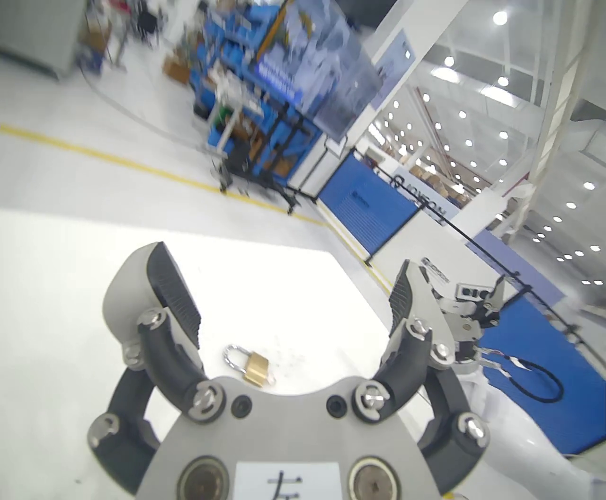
Prompt: what is distance of the brass padlock to the camera
[A] 0.20 m
[B] 0.34 m
Response: B

Prompt: How long do you think the brass padlock is?
[A] 0.08 m
[B] 0.12 m
Response: A

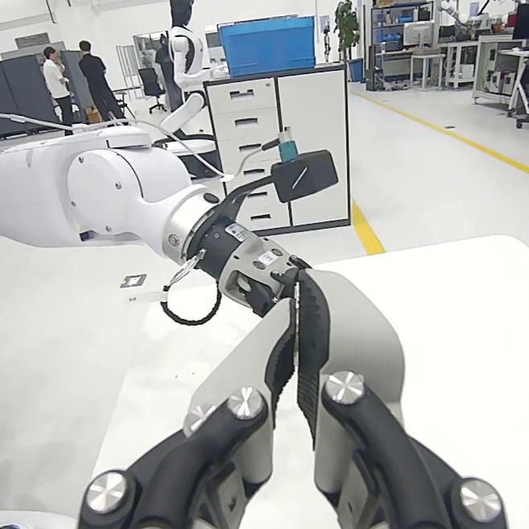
Prompt: what is distance of the blue bin near (268, 46) to the camera
[A] 2.05 m
[B] 0.94 m
Response: A

Prompt: How long do you think the blue bin near (268, 46) is?
[A] 0.27 m
[B] 0.49 m
[C] 0.87 m
[D] 1.55 m
Response: B

